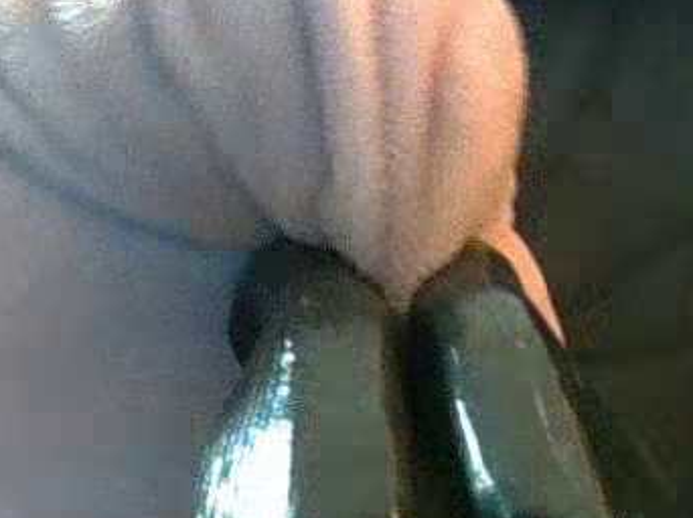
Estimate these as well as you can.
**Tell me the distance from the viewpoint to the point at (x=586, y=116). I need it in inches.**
The point at (x=586, y=116) sits 15.0 in from the camera.

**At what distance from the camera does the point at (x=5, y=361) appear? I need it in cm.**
Relative to the camera, the point at (x=5, y=361) sits at a depth of 9.8 cm.

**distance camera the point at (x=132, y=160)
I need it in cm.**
From the lens, the point at (x=132, y=160) is about 9.0 cm away.

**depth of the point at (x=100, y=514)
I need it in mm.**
The camera sees the point at (x=100, y=514) at a depth of 101 mm.

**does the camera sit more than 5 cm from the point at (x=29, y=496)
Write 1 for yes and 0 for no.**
1

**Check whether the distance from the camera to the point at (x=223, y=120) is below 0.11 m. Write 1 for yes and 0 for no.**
1

